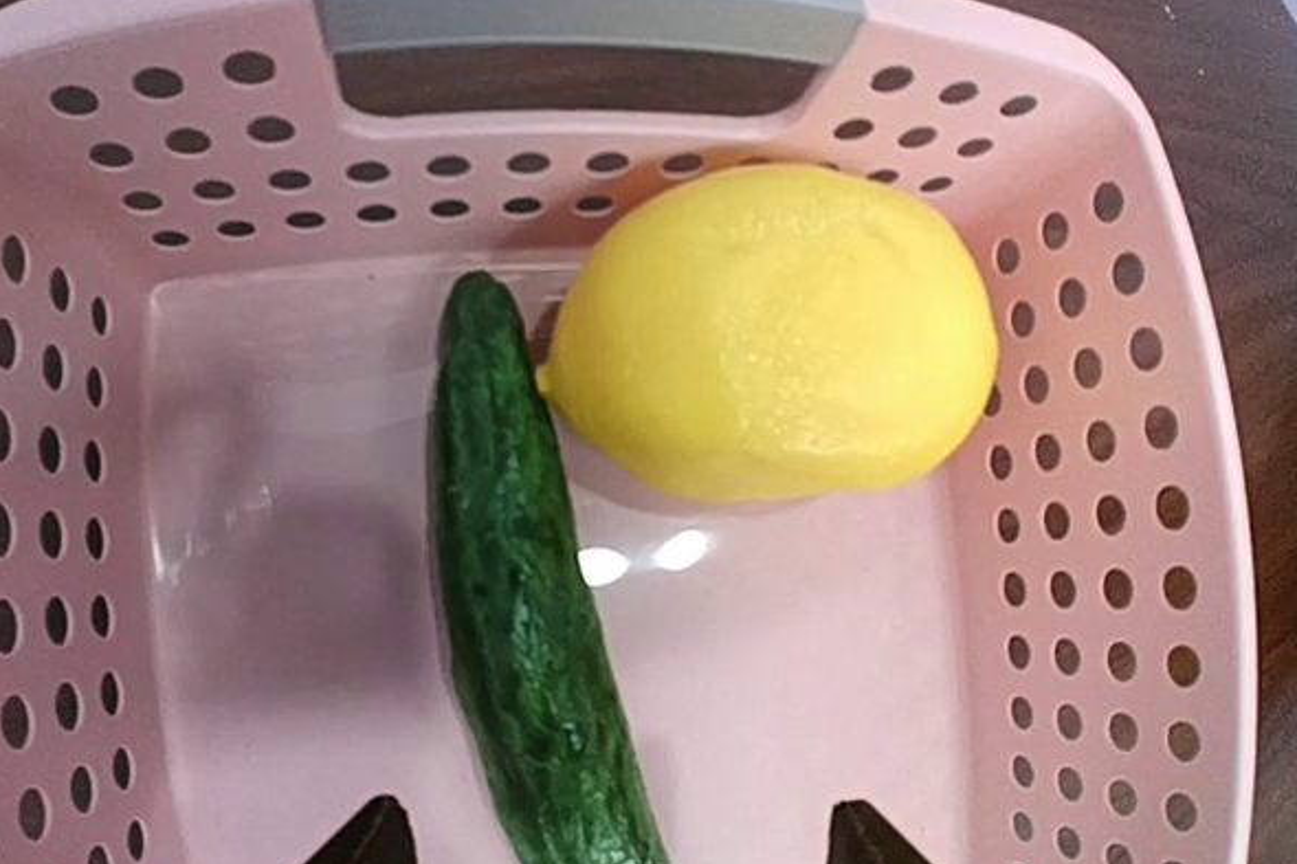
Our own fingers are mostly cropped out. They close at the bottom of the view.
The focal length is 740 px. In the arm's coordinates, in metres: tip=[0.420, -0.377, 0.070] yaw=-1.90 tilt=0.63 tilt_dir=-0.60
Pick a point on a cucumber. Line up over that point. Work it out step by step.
Cucumber: pixel (533, 671)
Where the gripper would land: (588, 789)
Offset right in the image ≈ -0.010 m
Offset up in the image ≈ 0.021 m
Image right, in the arm's axes = (cos(yaw), sin(yaw)) = (cos(-1.90), sin(-1.90)) = (-0.323, -0.946)
Image up, in the arm's axes = (-sin(yaw), cos(yaw)) = (0.946, -0.323)
Move = offset right × image right + offset up × image up = -0.010 × (-0.323, -0.946) + 0.021 × (0.946, -0.323) = (0.023, 0.003) m
Goal = tip + move = (0.420, -0.377) + (0.023, 0.003) = (0.443, -0.374) m
Length of the move = √(0.023² + 0.003²) = 0.023 m
Lined up before moving (within 0.02 m)? 0.023 ≥ 0.02, so no
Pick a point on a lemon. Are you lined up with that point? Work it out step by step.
Lemon: pixel (777, 330)
Where the gripper would land: (588, 789)
Offset right in the image ≈ 0.023 m
Offset up in the image ≈ 0.074 m
Image right, in the arm's axes = (cos(yaw), sin(yaw)) = (cos(-1.90), sin(-1.90)) = (-0.323, -0.946)
Image up, in the arm's axes = (-sin(yaw), cos(yaw)) = (0.946, -0.323)
Move = offset right × image right + offset up × image up = 0.023 × (-0.323, -0.946) + 0.074 × (0.946, -0.323) = (0.063, -0.046) m
Goal = tip + move = (0.420, -0.377) + (0.063, -0.046) = (0.483, -0.423) m
Length of the move = √(0.063² + (-0.046)²) = 0.078 m
Lined up (within 0.02 m)? 0.078 ≥ 0.02, so no
